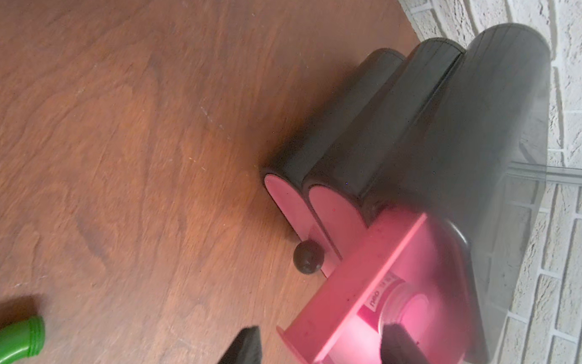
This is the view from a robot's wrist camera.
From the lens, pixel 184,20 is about 21.4 centimetres away.
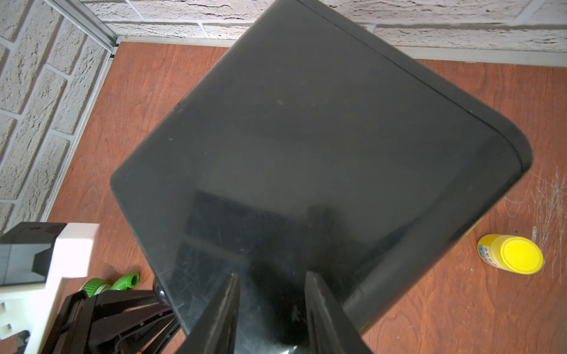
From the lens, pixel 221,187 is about 12.7 centimetres away.
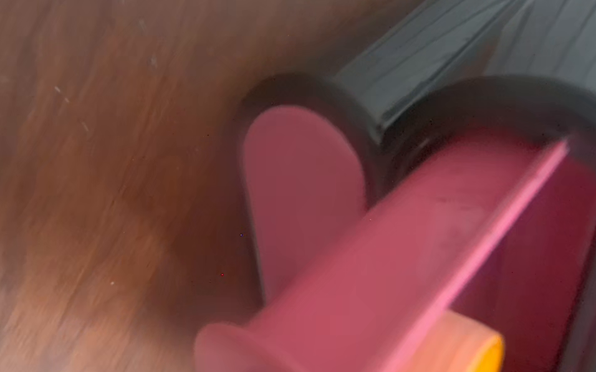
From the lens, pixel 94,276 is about 12.4 centimetres away.
